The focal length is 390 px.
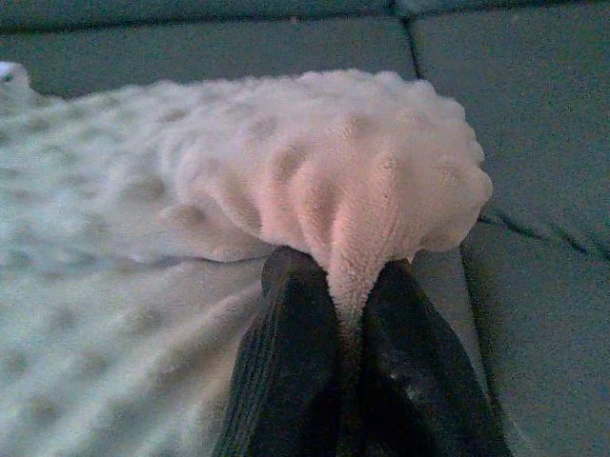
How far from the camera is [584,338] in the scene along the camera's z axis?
0.192 metres

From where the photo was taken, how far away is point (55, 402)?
8.8 cm

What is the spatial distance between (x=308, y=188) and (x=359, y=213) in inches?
0.48

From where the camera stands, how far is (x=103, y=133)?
15.8 centimetres

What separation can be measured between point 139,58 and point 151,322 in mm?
327

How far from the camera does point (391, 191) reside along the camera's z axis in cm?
7.4

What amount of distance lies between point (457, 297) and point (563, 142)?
14.7cm

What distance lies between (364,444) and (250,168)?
6.5 cm

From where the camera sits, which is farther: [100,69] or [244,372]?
[100,69]

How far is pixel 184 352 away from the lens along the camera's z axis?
0.288 ft

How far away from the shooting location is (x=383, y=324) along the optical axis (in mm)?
64

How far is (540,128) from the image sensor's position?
0.274m

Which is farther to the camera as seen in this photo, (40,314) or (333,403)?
(40,314)

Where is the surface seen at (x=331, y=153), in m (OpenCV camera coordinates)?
(0.006, -0.015, 0.084)

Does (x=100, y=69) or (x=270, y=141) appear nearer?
(x=270, y=141)

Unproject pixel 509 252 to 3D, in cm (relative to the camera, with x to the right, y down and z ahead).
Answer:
(11.9, 1.7, 22.2)

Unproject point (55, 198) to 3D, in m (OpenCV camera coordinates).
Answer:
(-0.081, -0.008, 0.123)

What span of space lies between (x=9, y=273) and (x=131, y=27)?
0.363 metres

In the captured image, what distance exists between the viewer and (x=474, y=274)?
0.217m

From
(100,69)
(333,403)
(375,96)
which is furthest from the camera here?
(100,69)

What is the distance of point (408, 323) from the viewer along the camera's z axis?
6.3 cm

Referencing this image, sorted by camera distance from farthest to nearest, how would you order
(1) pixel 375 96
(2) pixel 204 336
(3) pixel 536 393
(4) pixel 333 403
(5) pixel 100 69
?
(5) pixel 100 69 > (3) pixel 536 393 > (1) pixel 375 96 > (2) pixel 204 336 > (4) pixel 333 403

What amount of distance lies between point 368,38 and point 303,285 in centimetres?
36.2
